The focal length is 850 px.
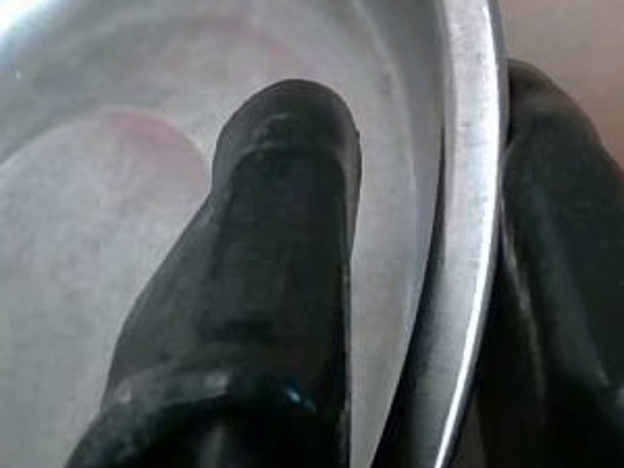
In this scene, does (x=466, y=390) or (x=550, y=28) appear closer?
(x=466, y=390)

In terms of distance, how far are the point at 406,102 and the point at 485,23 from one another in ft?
0.13

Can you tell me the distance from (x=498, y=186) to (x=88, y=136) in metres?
0.12

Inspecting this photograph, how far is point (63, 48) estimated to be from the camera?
7.41 inches

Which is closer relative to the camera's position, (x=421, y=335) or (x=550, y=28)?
(x=421, y=335)

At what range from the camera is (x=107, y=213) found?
16.0 cm

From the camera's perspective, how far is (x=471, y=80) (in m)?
0.08

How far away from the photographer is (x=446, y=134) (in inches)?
2.92

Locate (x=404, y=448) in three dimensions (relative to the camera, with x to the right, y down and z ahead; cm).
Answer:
(0.7, 1.6, 6.4)

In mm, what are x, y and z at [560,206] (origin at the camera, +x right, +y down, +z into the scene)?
(19, -2, 64)

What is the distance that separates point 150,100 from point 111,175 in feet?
0.06

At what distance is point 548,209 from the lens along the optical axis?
0.212 feet

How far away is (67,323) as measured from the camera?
0.500 ft

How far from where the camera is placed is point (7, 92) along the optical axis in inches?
7.60

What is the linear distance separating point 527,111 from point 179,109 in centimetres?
9.7

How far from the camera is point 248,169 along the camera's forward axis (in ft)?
0.24

